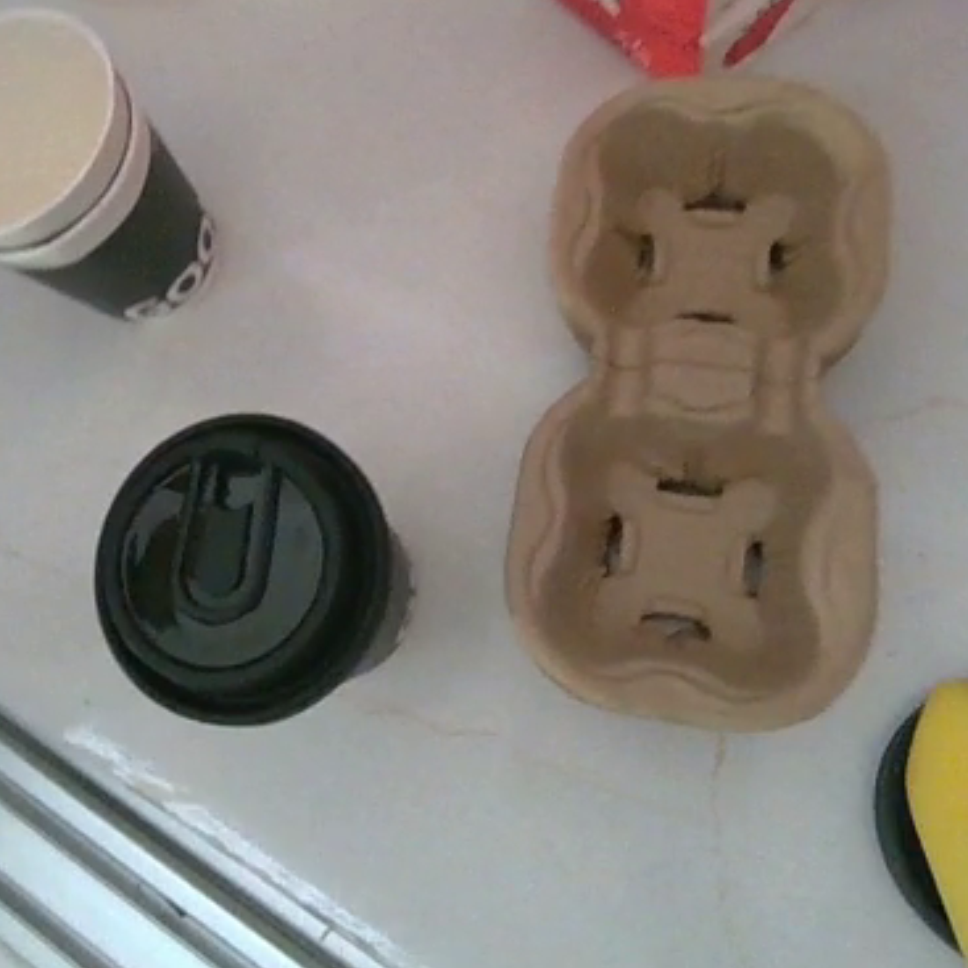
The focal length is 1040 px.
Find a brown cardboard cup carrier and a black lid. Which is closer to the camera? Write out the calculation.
Brown cardboard cup carrier: pixel (689, 560), depth ≈ 35.1 cm
Black lid: pixel (243, 560), depth ≈ 28.7 cm
Depths: 28.7 < 35.1
Closer: black lid
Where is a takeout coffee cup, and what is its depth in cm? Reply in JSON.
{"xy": [22, 151], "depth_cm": 34.6}
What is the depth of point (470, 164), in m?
0.444
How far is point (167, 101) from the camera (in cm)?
49.4
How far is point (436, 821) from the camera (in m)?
0.369
